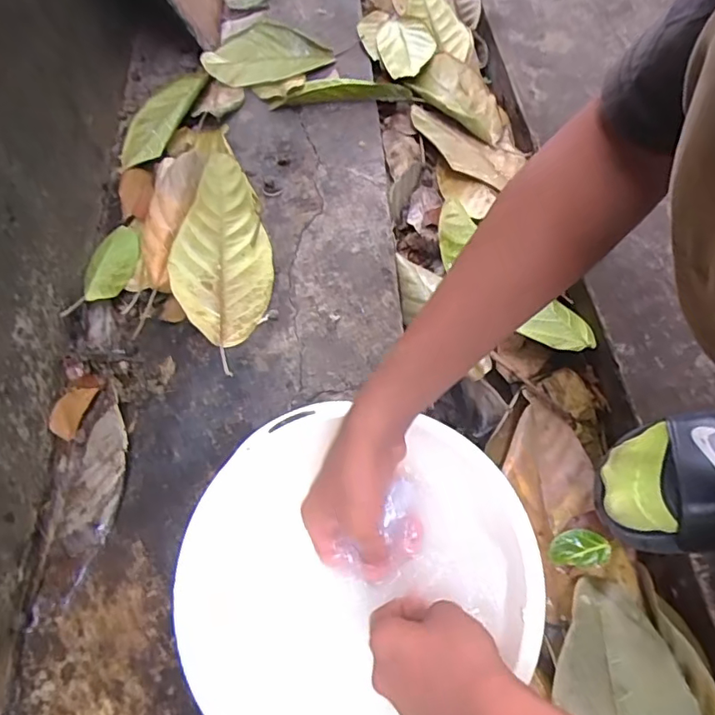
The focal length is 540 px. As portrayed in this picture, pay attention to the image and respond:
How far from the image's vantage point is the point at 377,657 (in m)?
0.340

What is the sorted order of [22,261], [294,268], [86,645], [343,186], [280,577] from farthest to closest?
[343,186] → [294,268] → [22,261] → [86,645] → [280,577]

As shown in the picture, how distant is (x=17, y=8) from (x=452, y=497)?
0.644 metres

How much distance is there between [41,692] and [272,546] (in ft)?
0.729

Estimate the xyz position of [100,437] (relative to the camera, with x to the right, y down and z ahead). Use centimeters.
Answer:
(-24.1, 7.5, 50.9)

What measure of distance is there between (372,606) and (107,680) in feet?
0.732

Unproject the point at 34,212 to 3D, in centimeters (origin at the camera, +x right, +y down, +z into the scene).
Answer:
(-32.0, -14.4, 53.8)

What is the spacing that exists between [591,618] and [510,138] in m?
0.619

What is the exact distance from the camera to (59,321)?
0.567 meters

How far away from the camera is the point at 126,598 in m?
0.460

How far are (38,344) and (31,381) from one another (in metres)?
0.041

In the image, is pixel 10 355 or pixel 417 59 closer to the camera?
pixel 10 355

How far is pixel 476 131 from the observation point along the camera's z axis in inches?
30.75

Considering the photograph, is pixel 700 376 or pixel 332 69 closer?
pixel 700 376

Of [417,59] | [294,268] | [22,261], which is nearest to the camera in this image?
[22,261]

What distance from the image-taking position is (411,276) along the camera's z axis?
25.23 inches

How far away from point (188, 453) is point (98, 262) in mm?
249

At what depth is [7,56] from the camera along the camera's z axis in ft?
1.744

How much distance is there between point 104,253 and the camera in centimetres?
61.1

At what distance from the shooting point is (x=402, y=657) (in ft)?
1.046

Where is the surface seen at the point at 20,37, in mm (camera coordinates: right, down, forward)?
(-348, -331, 561)

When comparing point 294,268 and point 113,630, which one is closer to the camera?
point 113,630

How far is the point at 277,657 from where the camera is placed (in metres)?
0.371
